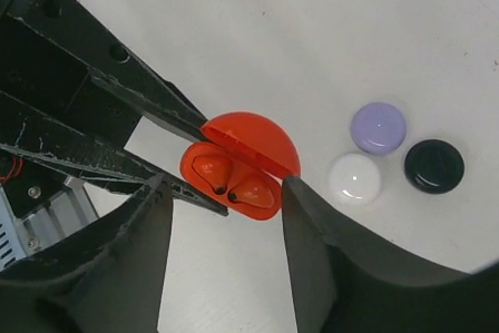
The black disc at [433, 162] sits 11 inches from the gripper's fingertips.
